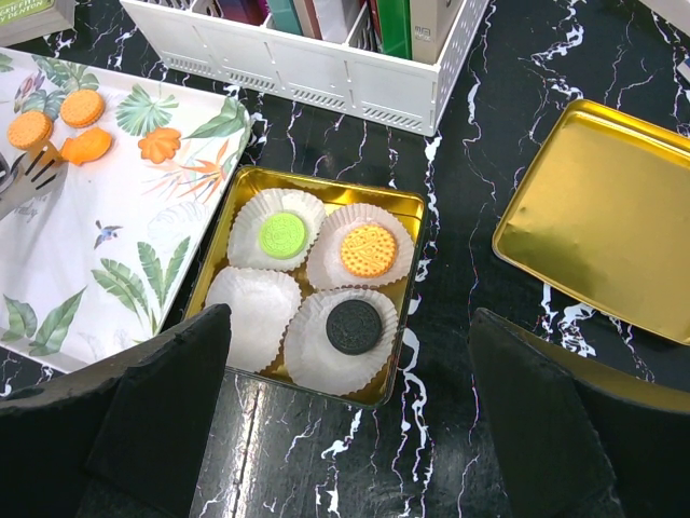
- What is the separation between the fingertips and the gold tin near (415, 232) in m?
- About 0.22 metres from the gold tin near (415, 232).
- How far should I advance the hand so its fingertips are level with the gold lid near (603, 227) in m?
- It's 0.17 metres.
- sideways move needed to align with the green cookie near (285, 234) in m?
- For the green cookie near (285, 234): 0.06 metres to the left.
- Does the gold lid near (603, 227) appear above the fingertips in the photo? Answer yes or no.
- Yes.
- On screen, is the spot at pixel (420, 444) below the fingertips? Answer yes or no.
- Yes.
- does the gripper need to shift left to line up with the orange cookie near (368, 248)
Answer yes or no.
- No
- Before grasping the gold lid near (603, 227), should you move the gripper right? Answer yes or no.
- Yes
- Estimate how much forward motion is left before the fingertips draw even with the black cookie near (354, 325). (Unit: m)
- 0.10 metres more.
